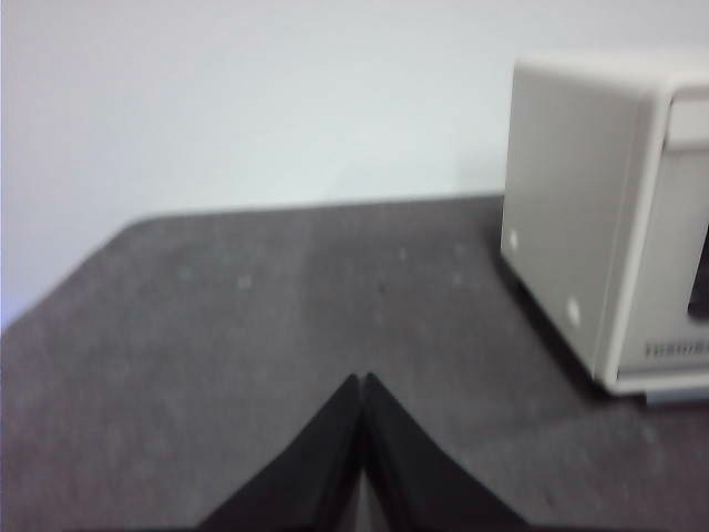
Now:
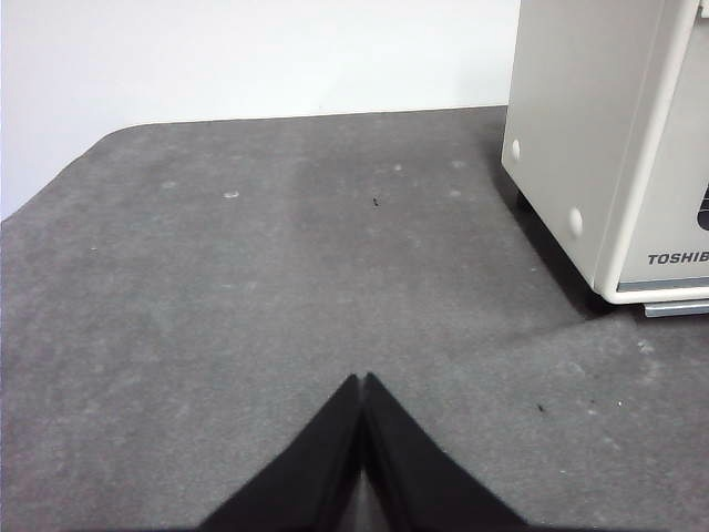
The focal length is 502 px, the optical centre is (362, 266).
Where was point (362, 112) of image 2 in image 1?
[368, 200]
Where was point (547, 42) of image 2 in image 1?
[536, 148]
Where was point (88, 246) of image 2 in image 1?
[106, 335]
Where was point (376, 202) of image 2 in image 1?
[382, 288]
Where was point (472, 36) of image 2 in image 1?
[469, 132]
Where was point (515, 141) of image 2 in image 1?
[513, 232]
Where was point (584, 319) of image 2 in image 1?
[588, 408]
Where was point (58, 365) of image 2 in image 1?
[74, 457]
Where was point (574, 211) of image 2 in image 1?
[571, 301]
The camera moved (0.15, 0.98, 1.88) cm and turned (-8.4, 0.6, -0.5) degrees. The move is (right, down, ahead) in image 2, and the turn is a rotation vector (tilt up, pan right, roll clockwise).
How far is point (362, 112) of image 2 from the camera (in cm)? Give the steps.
In image 1: (368, 200)
Lens distortion: small
Without the rotation = (368, 200) rotated by (8.4, -0.6, 0.5) degrees = (364, 123)
Disparity in y = 123 - 112 = 11 px
Pixels from centre = 123 - 266 = -143 px
Depth = (focal length * move down - pixels from centre * move ahead) / disparity = (502 * 0.98 - (-143) * 1.88) / 11 = (491.96 - (-268.84)) / 11 = 760.8 / 11 = 69.2 cm
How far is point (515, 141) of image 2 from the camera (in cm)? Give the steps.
In image 1: (513, 232)
Lens distortion: small
Without the rotation = (513, 232) rotated by (8.4, -0.6, 0.5) degrees = (511, 158)
Disparity in y = 158 - 141 = 17 px
Pixels from centre = 158 - 266 = -108 px
Depth = (focal length * move down - pixels from centre * move ahead) / disparity = (502 * 0.98 - (-108) * 1.88) / 17 = (491.96 - (-203.04)) / 17 = 695 / 17 = 40.9 cm
